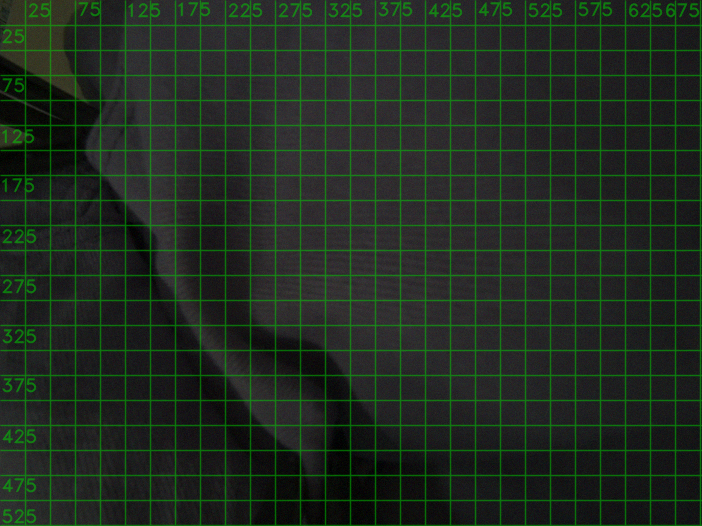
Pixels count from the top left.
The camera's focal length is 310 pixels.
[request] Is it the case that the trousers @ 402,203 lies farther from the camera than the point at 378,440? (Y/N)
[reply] N
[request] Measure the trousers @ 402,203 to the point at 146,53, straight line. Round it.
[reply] It's about 0.08 metres.
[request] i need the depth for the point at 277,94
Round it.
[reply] That's 0.07 metres.
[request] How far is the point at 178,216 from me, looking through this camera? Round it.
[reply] About 0.08 metres.
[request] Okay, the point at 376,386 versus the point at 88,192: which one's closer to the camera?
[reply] Pretty sure it's the point at 376,386.
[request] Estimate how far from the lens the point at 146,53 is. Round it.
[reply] The depth is 0.08 metres.
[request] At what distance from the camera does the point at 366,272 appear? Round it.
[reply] Estimated at 0.07 metres.
